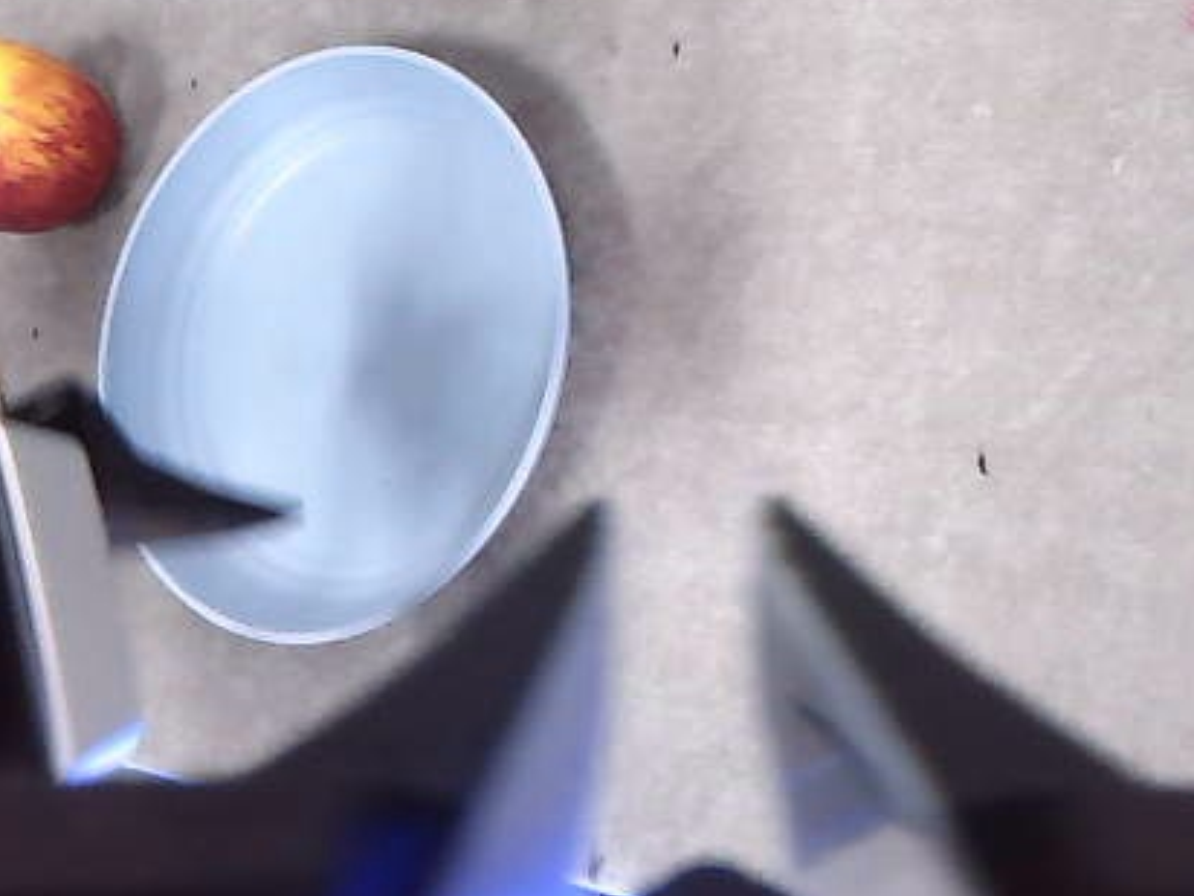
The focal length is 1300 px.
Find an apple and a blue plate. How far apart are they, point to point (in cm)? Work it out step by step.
Apple: at (4, 134), depth ≈ 48.0 cm
Blue plate: at (337, 311), depth ≈ 46.7 cm
Offset across the image ≈ 14.0 cm
Depth offset = 48.0 − 46.7 = 1.3 cm
Total distance = √(offset across the image² + depth offset²) = √(14.0² + 1.3²) = 14.1 cm
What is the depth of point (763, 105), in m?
0.406
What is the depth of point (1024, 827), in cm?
6.0
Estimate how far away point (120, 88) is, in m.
0.539
